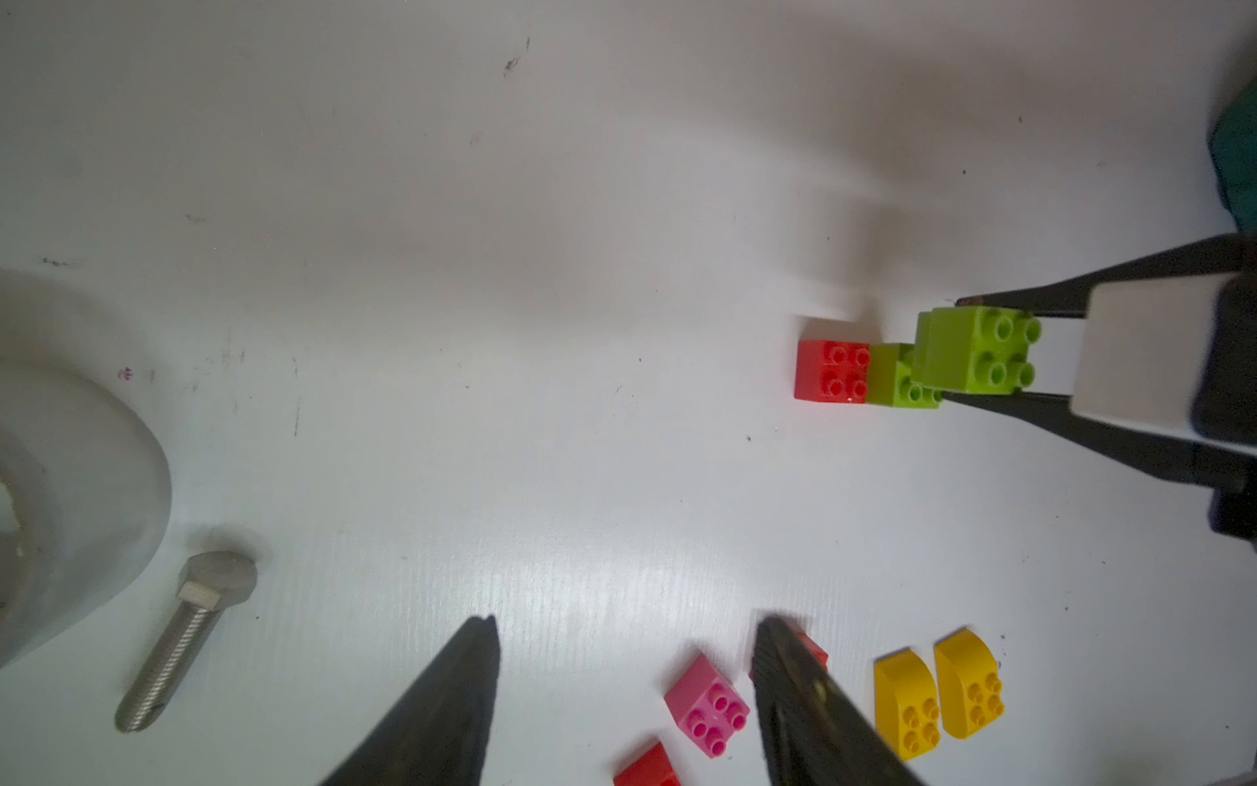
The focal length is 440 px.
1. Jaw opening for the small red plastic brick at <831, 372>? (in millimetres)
39 mm
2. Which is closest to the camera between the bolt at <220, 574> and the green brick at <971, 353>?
the bolt
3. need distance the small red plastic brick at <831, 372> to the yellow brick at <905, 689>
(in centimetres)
19.9 cm
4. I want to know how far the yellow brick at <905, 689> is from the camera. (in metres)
0.276 m
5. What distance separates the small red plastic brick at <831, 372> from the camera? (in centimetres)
24.2 cm
